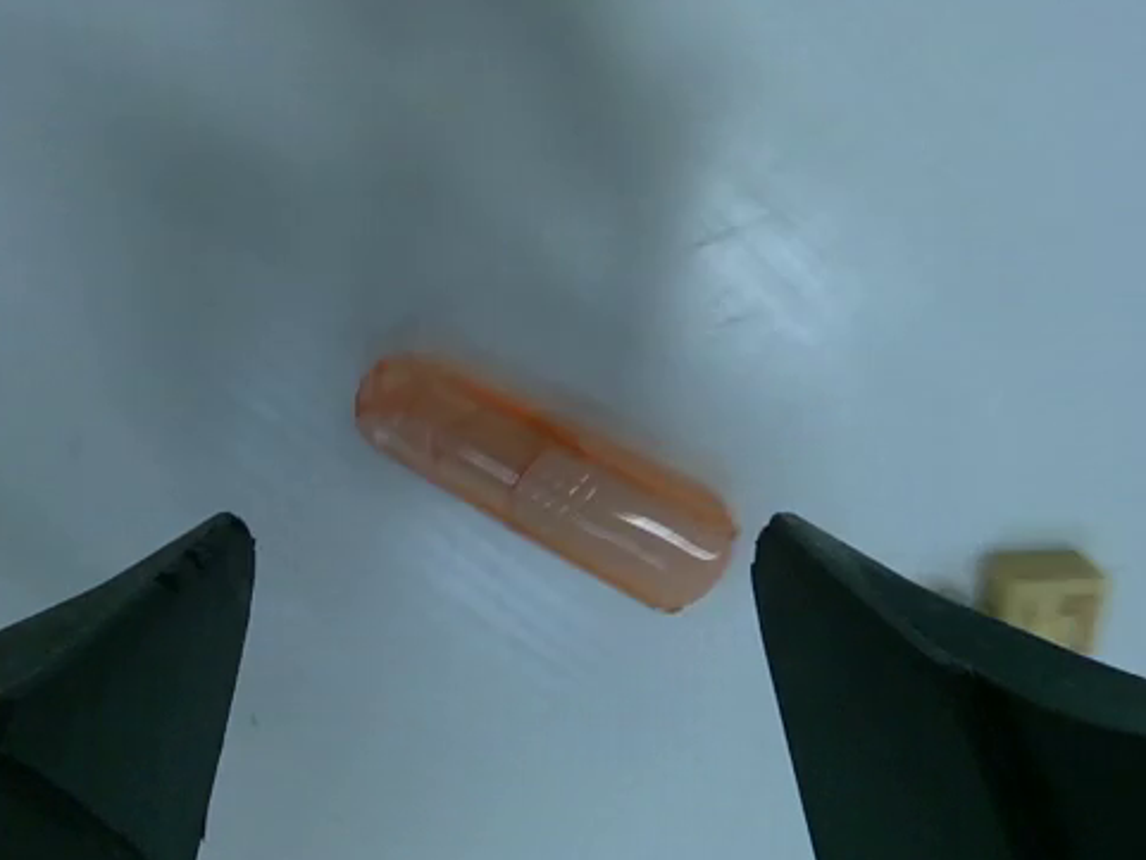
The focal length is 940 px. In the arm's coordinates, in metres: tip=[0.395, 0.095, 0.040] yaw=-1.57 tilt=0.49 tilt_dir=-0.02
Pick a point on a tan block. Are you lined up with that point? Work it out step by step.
Tan block: pixel (1044, 591)
Where the gripper would land: (500, 437)
Error right in the image ≈ 0.116 m
Error up in the image ≈ -0.036 m
Image right, in the arm's axes = (cos(yaw), sin(yaw)) = (cos(-1.57), sin(-1.57)) = (0.001, -1.000)
Image up, in the arm's axes = (-sin(yaw), cos(yaw)) = (1.000, 0.001)
Move = error right × image right + error up × image up = 0.116 × (0.001, -1.000) + (-0.036) × (1.000, 0.001) = (-0.036, -0.116) m
New position = tip + move = (0.395, 0.095) + (-0.036, -0.116) = (0.359, -0.021) m
Length of the move = √((-0.036)² + (-0.116)²) = 0.121 m
Lined up (within 0.02 m)? 0.121 ≥ 0.02, so no
